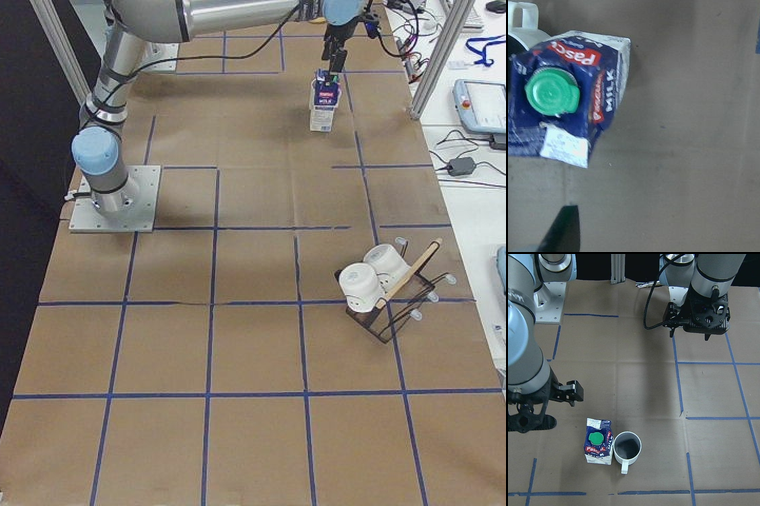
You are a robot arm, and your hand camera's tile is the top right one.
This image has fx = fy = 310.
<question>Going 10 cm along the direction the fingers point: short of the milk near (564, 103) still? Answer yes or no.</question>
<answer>No.</answer>
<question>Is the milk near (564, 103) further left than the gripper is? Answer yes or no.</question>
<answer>Yes.</answer>
